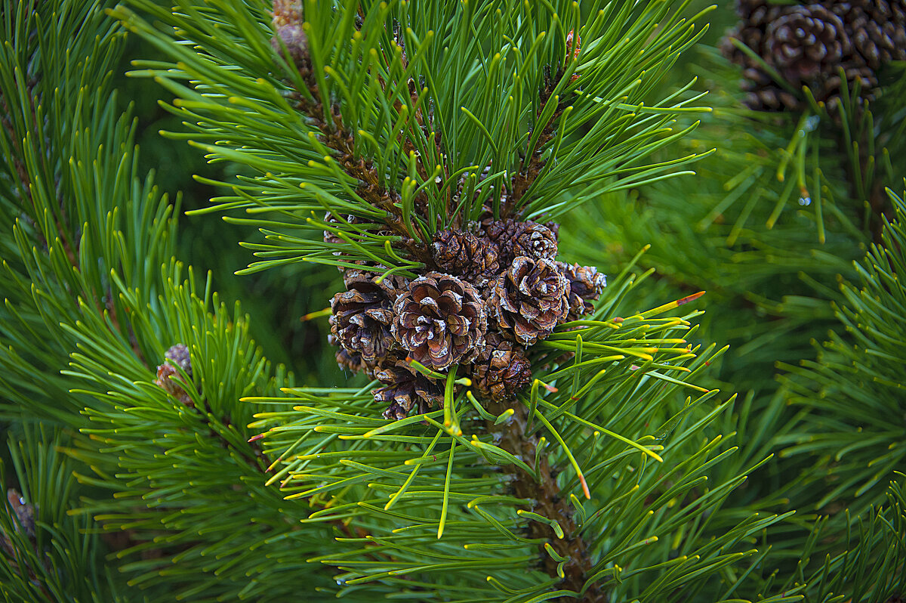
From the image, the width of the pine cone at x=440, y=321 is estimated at 34 mm.
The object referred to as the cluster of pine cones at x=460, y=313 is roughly 99 mm long.
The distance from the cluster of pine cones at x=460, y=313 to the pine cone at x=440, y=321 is 9 mm.
